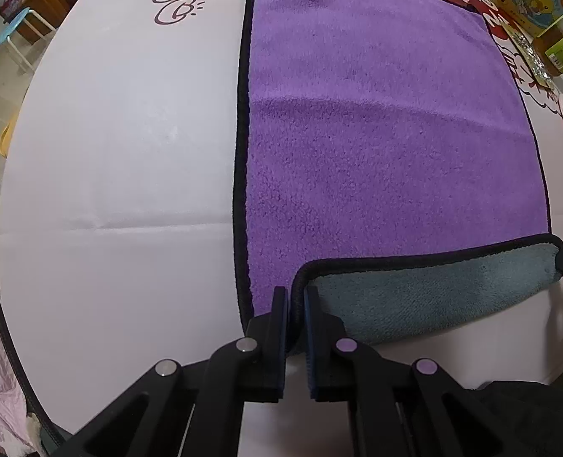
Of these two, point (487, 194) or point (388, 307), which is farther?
point (487, 194)

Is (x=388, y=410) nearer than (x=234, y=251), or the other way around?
(x=388, y=410)

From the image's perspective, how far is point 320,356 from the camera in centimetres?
7.2

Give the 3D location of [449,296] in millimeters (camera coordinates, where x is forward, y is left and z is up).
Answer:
(133, -104, -42)

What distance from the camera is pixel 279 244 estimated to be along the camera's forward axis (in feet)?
0.48

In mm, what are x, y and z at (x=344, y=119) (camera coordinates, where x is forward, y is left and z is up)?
(153, -40, 71)

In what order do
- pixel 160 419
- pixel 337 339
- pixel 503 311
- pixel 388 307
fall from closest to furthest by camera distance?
pixel 160 419 < pixel 337 339 < pixel 388 307 < pixel 503 311

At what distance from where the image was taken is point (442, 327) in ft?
0.47

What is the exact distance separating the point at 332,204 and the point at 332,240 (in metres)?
0.02

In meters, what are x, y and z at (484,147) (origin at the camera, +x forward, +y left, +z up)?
(0.157, -0.165, 0.068)

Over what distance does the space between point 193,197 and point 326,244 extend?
3.32 inches

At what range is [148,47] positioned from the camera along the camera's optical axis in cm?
15.8

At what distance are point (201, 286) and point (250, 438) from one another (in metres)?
0.12

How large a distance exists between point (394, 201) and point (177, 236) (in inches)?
5.33

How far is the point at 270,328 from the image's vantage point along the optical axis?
0.09 meters

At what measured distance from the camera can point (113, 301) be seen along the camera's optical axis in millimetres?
145

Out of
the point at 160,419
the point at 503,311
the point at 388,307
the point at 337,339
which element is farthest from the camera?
the point at 503,311

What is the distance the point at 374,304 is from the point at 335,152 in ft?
0.30

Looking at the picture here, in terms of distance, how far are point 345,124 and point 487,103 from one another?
156 millimetres

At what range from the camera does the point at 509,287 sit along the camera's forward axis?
0.14 metres

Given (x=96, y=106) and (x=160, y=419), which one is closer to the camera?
(x=160, y=419)

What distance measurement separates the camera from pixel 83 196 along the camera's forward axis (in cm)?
14.8

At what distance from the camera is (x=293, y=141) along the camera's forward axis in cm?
15.1
